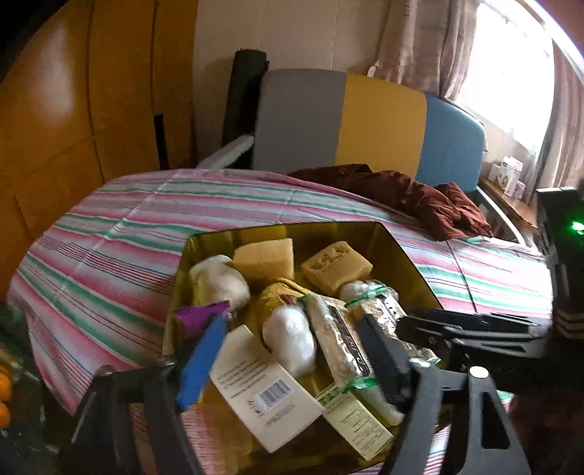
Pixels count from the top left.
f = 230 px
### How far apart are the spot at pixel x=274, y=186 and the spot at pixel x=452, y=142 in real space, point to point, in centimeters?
89.9

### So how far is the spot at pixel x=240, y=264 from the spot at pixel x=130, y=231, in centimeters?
28.3

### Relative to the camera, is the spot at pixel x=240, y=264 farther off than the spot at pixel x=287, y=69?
no

